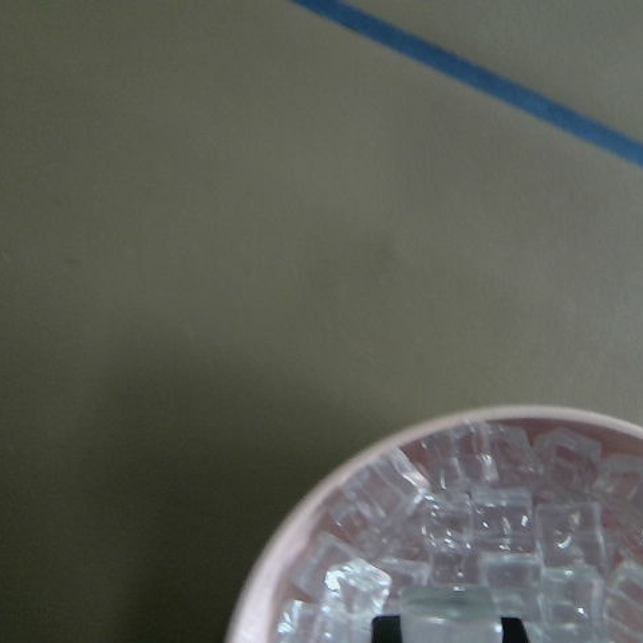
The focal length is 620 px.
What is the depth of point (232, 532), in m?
0.298
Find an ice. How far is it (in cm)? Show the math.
Position in the image: (438, 615)
Opposite edges: (402, 614), (497, 614)
Span in the image = 497 − 402 = 95 px
Real span ≈ 2.2 cm
Depth = focal length × real span / span in the image = 620 × 2.2 / 95 = 14.4 cm
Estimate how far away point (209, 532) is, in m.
0.298
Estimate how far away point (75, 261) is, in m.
0.292
